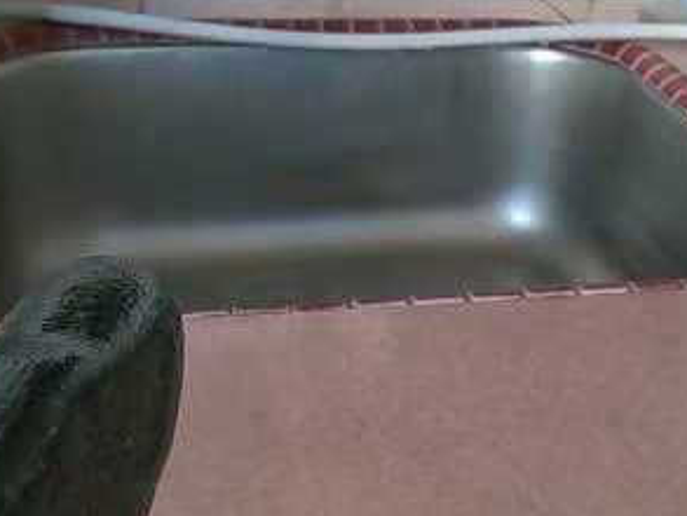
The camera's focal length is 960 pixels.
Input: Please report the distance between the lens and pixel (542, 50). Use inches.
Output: 23.7 in
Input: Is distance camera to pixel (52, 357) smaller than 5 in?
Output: yes
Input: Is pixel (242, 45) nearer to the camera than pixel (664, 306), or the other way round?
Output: pixel (664, 306)
